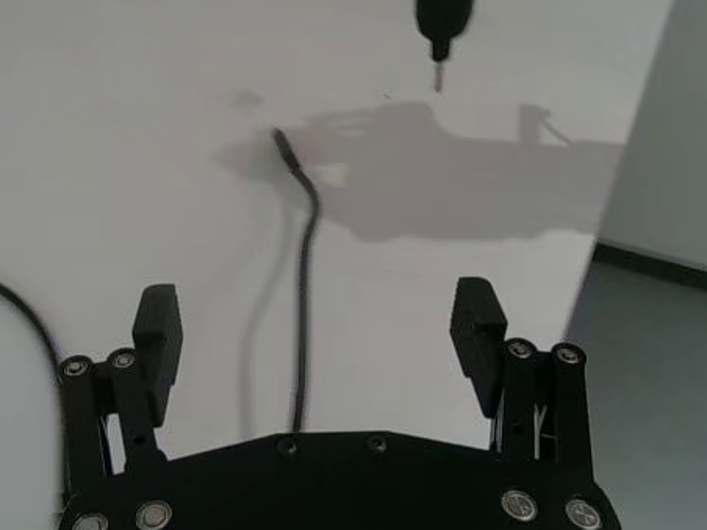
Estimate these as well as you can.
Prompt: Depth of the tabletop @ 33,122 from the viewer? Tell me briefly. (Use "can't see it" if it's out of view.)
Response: Its depth is about 0.359 m.

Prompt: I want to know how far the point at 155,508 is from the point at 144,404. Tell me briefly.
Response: I get 0.039 m.

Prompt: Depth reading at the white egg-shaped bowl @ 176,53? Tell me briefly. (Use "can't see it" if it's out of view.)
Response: can't see it

